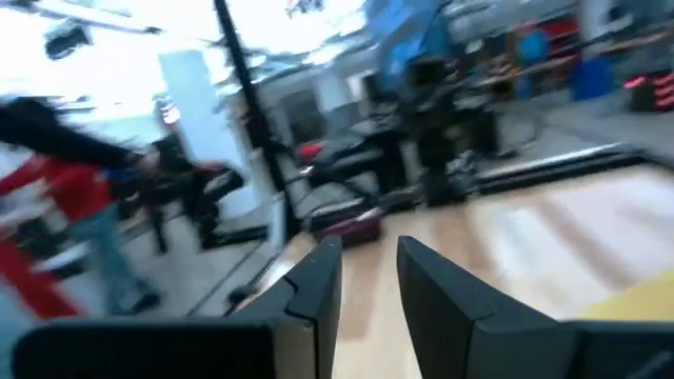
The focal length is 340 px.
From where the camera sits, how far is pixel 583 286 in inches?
14.54

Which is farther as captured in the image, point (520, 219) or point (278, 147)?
point (278, 147)

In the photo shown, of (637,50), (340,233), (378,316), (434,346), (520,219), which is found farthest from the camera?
(637,50)

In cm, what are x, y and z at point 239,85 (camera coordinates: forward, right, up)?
(74.7, -21.4, 23.1)

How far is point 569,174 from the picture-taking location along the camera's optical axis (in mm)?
676

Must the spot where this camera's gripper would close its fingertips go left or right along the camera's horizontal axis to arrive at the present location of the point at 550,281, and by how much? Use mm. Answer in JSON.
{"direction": "right", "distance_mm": 237}

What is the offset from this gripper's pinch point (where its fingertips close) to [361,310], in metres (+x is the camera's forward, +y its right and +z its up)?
(0.338, 0.021, -0.137)

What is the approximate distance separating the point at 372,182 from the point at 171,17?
4.10 m

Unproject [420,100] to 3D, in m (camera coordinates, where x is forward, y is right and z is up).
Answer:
(0.573, 0.140, 0.152)

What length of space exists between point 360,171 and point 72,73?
13.418ft

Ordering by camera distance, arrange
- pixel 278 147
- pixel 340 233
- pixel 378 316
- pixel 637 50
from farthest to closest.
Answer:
pixel 637 50 → pixel 278 147 → pixel 340 233 → pixel 378 316

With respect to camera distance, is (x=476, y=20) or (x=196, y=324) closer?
(x=196, y=324)

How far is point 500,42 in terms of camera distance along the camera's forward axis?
4835mm

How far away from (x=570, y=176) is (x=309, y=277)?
759mm

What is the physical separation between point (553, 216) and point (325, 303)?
1.906 feet

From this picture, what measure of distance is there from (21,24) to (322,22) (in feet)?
10.73

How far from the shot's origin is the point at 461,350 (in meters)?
0.06

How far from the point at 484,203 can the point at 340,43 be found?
14.440ft

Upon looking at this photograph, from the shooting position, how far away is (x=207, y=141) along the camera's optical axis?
13.251ft

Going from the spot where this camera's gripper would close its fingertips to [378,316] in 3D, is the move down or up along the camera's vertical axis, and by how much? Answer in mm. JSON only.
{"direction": "down", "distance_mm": 137}

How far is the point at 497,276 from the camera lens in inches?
16.99

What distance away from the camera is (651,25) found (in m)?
4.23

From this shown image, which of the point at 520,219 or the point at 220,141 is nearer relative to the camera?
the point at 520,219

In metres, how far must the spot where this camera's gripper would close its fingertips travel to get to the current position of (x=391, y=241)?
0.52

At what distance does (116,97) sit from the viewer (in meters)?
3.96

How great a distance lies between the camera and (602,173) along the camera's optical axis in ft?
2.08

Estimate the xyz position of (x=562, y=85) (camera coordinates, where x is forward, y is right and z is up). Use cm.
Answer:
(513.9, 341.9, 159.7)
